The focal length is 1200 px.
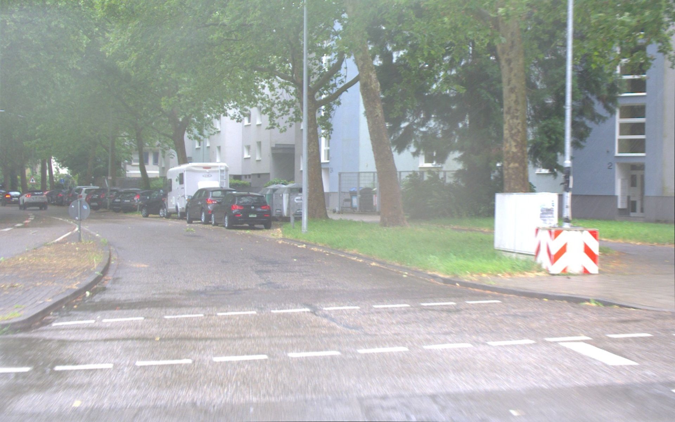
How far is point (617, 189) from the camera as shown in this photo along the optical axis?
5593 cm

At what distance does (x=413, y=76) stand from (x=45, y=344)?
125ft

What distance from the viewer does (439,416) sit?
26.7 feet

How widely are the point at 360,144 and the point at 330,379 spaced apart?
62.0m

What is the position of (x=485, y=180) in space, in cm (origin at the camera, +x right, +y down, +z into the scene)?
(637, -110, 5097)

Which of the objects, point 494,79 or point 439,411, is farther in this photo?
point 494,79

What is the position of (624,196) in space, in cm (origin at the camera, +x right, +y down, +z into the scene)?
(1339, -46, 5583)

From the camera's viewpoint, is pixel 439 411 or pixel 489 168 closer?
pixel 439 411

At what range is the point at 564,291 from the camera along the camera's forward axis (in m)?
16.9

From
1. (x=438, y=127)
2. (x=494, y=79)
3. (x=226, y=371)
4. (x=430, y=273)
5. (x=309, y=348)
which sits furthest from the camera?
(x=438, y=127)

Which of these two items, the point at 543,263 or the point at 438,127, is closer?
the point at 543,263

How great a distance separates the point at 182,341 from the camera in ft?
40.3

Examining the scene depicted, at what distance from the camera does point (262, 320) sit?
14184mm

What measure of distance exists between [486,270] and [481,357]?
352 inches

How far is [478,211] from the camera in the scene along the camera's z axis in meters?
48.7

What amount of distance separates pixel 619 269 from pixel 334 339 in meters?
10.0

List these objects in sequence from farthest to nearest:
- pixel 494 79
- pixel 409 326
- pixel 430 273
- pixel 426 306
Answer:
1. pixel 494 79
2. pixel 430 273
3. pixel 426 306
4. pixel 409 326

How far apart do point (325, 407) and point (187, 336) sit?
577 centimetres

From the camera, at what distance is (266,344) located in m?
12.1

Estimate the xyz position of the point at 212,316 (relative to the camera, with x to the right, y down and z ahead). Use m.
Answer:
(-1.45, 1.28, 14.22)

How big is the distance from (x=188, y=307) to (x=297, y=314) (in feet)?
4.46

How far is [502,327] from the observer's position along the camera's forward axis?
13.6 meters

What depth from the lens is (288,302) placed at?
53.9 feet
